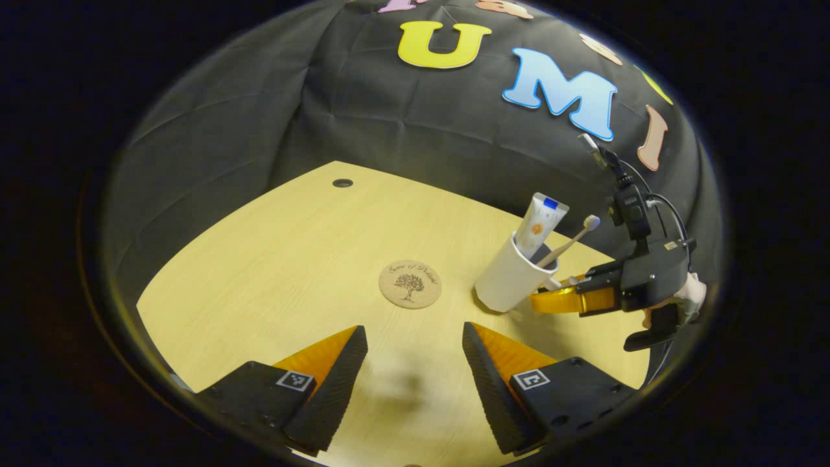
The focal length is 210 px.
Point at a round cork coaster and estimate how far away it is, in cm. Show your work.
Position in the image: (410, 281)
Edges: (379, 284), (441, 284)
Span in pixels = 441 - 379 = 62 px
True span ≈ 9.3 cm
Distance = focal length * true span / span in pixels = 210 * 9.3 / 62 = 31.5 cm
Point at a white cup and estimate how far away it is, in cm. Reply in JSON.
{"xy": [514, 277], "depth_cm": 23.5}
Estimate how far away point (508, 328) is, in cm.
26.3
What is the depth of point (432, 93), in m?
0.583
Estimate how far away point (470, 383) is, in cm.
17.9
